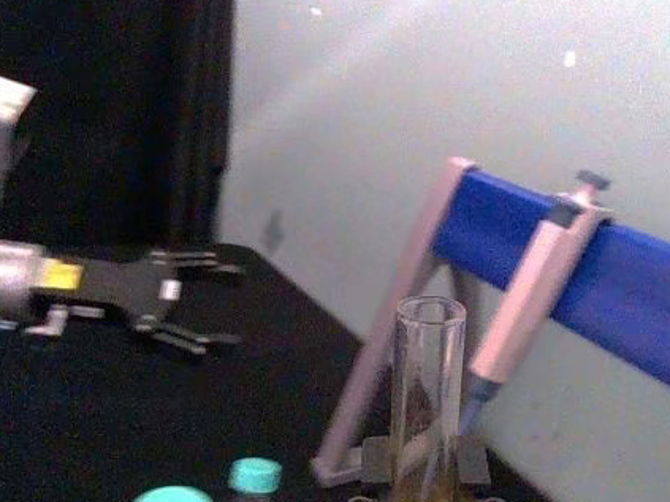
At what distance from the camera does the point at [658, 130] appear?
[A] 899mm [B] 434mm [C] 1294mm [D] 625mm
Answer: B
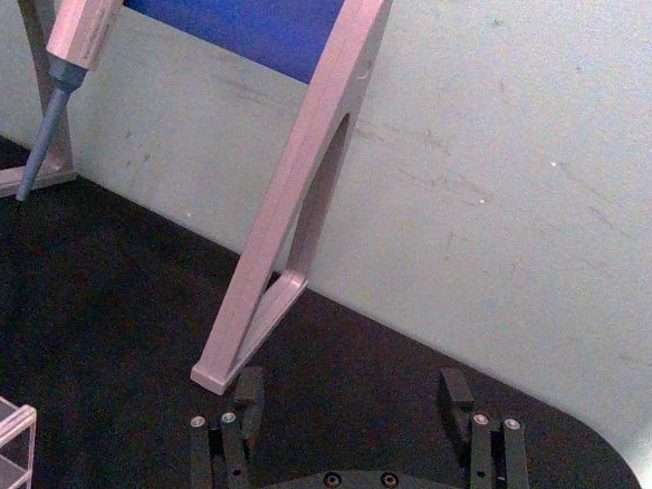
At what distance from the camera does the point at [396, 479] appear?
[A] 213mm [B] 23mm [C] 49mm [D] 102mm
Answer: D
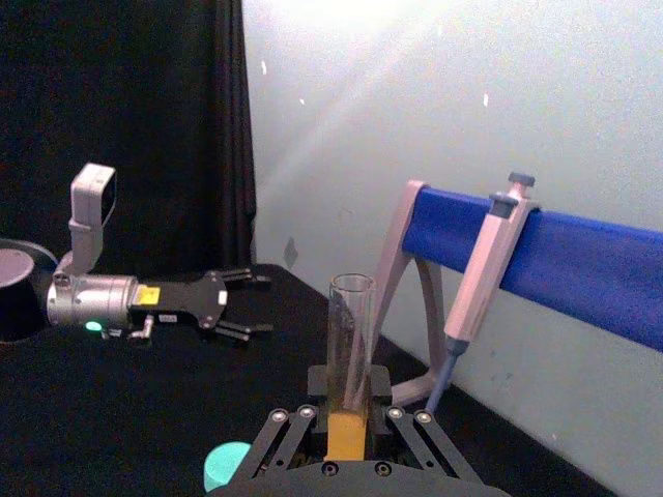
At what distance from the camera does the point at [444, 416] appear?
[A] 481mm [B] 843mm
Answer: A
